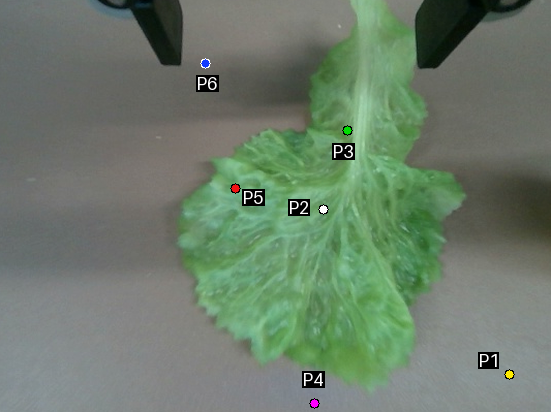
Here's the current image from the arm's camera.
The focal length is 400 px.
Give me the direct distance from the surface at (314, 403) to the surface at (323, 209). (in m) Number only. 0.083
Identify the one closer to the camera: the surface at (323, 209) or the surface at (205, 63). surface at (323, 209)
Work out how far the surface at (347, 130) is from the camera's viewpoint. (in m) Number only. 0.184
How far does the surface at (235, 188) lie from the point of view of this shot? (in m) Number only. 0.175
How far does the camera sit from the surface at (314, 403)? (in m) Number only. 0.170
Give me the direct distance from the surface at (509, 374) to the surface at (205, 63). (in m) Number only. 0.207
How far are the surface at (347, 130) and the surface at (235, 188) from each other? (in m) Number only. 0.058
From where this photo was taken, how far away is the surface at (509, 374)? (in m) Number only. 0.178
